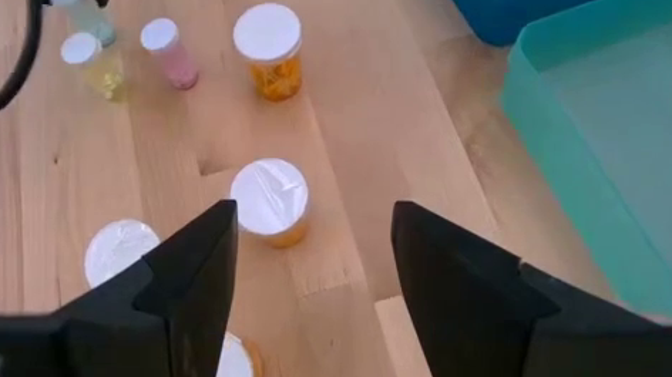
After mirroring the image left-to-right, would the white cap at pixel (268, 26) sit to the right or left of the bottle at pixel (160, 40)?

left

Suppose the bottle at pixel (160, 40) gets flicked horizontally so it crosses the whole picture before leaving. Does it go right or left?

right

